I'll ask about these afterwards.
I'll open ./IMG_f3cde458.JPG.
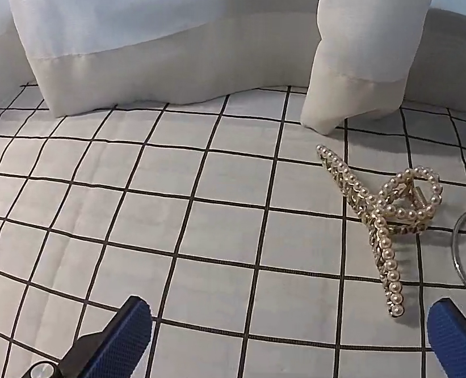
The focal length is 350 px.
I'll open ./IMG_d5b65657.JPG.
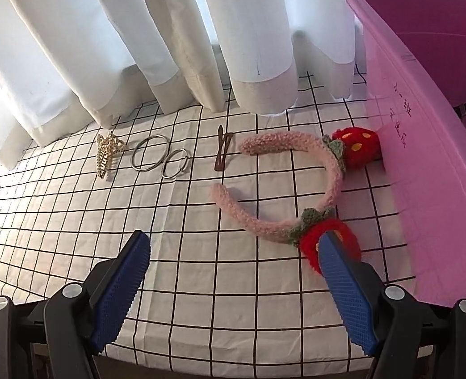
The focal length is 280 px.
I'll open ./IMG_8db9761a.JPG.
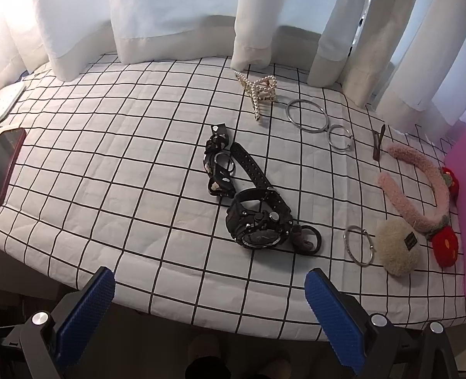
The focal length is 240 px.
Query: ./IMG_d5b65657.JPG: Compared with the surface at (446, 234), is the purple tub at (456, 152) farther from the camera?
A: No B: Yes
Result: A: No
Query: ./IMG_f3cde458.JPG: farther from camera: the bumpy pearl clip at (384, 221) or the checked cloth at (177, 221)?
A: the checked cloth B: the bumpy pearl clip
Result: A: the checked cloth
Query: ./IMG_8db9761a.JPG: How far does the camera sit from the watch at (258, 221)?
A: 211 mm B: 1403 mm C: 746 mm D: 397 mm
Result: A: 211 mm
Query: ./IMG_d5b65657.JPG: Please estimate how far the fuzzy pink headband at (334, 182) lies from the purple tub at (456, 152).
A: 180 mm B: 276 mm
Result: A: 180 mm
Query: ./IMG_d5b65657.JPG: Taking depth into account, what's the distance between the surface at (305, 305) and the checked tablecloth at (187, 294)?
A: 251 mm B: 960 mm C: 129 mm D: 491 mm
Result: C: 129 mm
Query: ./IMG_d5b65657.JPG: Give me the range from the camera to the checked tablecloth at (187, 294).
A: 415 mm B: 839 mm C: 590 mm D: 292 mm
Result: D: 292 mm
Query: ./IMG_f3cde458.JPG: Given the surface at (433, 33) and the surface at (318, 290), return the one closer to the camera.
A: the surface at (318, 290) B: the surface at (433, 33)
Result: A: the surface at (318, 290)
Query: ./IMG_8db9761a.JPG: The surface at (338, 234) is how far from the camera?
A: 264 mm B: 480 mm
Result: A: 264 mm
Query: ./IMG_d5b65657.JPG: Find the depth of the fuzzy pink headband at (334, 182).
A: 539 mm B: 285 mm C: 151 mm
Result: B: 285 mm
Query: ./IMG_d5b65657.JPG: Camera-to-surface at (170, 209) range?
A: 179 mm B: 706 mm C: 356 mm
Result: C: 356 mm
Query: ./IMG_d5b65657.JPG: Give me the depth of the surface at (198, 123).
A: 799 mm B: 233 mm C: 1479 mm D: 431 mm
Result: D: 431 mm
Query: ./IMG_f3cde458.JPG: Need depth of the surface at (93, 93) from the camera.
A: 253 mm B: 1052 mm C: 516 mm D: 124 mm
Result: A: 253 mm
